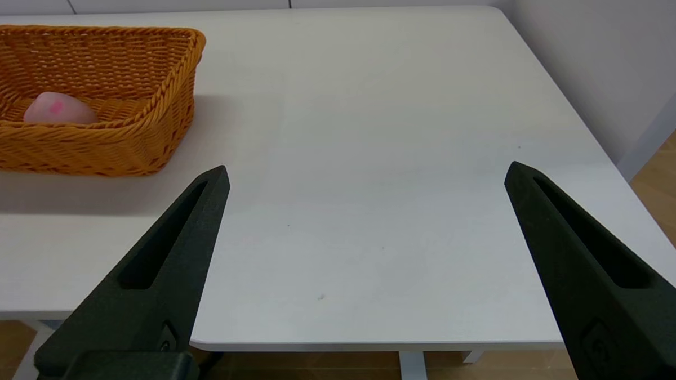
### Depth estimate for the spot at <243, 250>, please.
0.299 m.

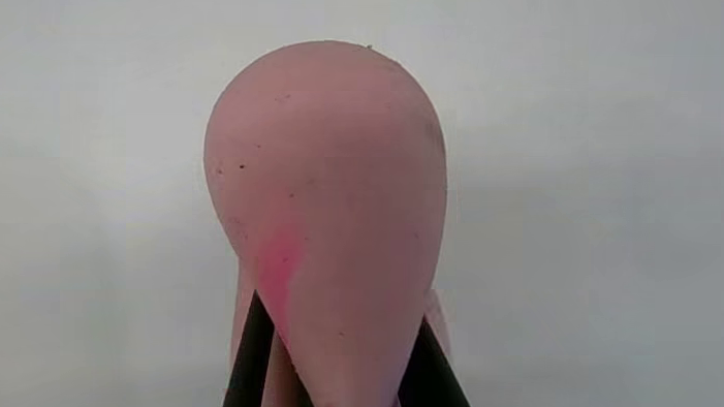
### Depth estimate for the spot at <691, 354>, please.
0.228 m.

